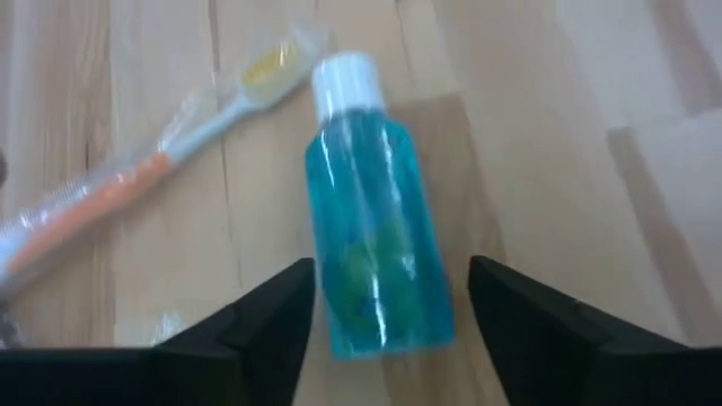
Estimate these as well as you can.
From the image, the width of the blue mouthwash bottle at column 378, row 254 is estimated at 33 millimetres.
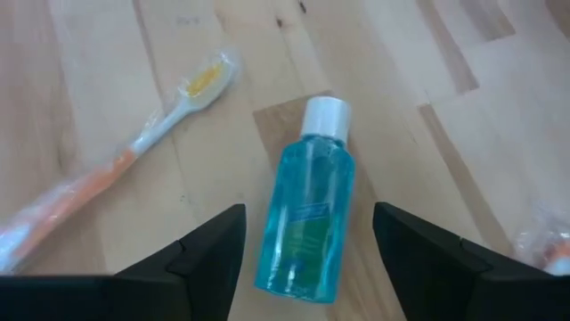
From the image, the width of the small blue bottle at column 306, row 222 is estimated at 35 millimetres.
